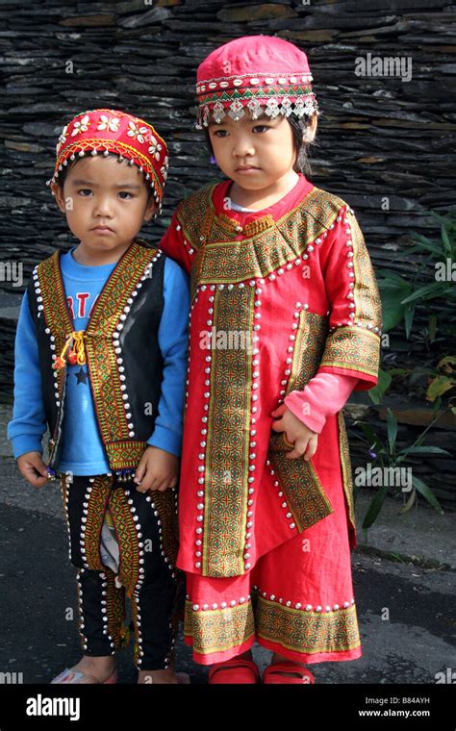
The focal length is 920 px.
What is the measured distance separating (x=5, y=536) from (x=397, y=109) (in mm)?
2731

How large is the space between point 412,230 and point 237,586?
2575 mm

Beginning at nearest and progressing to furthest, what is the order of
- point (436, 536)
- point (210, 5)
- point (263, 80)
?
point (263, 80)
point (436, 536)
point (210, 5)

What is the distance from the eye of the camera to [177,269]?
2639 millimetres

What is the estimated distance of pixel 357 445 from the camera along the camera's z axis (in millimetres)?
4426

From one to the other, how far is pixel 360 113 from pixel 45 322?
2.52m

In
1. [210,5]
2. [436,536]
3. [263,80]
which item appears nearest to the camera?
[263,80]

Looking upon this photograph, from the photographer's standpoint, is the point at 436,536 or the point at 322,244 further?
the point at 436,536

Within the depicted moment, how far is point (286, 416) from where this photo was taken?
243 cm

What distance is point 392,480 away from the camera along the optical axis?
427cm

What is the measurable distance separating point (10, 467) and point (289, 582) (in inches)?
104

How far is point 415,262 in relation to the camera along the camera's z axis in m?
4.59

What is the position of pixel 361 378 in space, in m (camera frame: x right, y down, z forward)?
(0.35, 0.03, 2.43)

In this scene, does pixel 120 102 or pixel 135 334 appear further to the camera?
pixel 120 102

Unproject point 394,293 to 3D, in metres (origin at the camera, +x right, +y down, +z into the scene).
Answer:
(0.80, -0.34, 4.42)

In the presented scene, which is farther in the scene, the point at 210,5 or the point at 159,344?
the point at 210,5

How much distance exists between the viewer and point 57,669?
3051 mm

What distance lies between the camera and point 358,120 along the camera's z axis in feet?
15.0

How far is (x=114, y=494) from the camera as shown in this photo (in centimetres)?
260

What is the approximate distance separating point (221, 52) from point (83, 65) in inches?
129

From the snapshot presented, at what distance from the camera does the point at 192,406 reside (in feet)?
8.25

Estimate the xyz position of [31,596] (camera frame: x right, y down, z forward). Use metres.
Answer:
(-0.76, 0.89, 3.54)

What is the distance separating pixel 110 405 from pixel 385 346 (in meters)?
2.36
